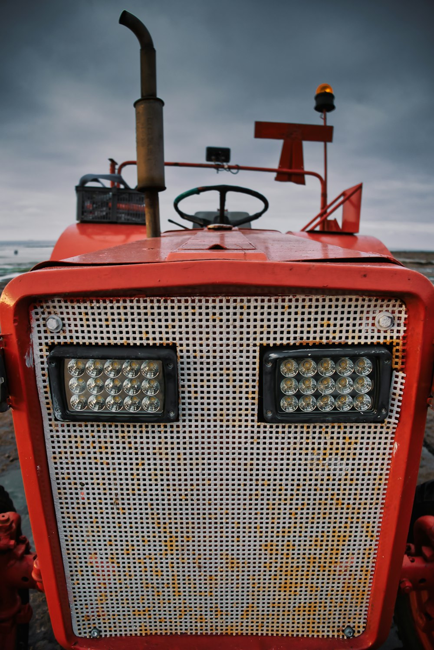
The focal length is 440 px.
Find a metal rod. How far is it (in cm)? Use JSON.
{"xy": [325, 175], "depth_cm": 245.0}
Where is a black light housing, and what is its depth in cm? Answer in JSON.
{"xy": [337, 382], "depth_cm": 72.5}
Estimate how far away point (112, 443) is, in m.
0.760
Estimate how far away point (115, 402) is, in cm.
72.7
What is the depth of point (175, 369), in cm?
71.0
